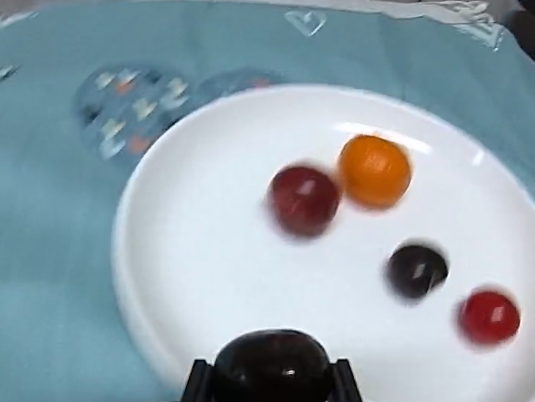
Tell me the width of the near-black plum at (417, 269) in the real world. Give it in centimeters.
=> 3.1 centimeters.
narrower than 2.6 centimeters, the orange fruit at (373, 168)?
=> No.
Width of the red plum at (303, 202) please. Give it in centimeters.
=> 3.8 centimeters.
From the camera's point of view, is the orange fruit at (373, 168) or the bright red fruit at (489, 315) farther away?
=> The orange fruit.
